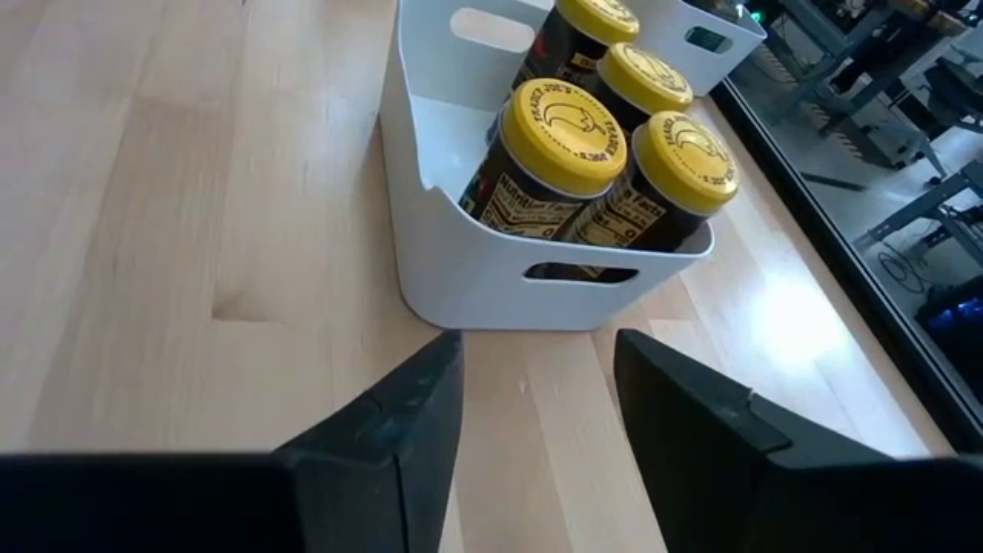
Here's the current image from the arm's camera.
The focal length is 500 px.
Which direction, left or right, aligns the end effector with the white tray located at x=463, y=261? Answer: left
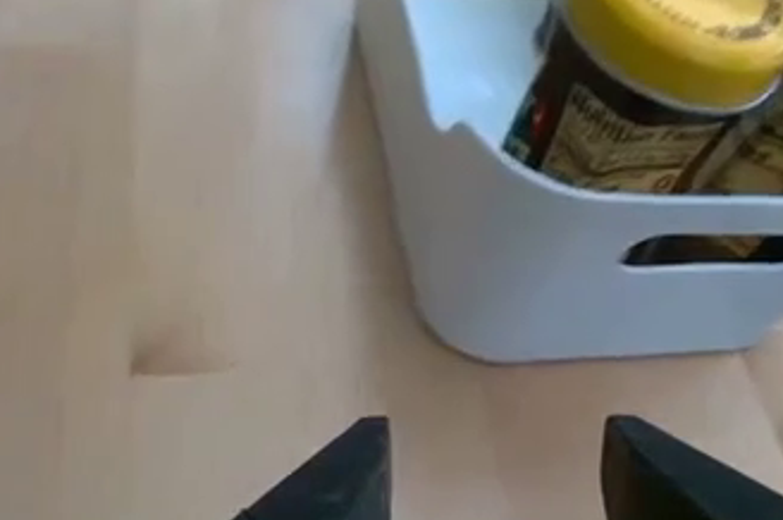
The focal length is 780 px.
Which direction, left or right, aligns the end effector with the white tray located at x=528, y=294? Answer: right
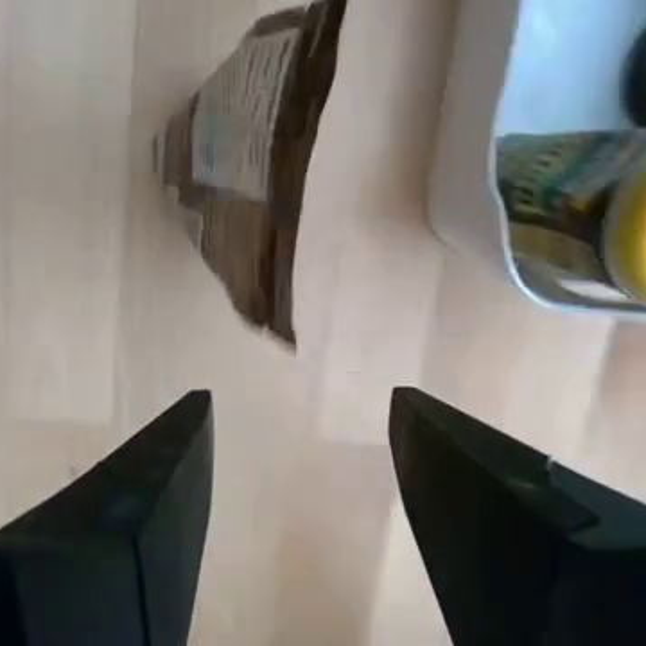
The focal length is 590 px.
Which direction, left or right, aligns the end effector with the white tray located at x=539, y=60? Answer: right
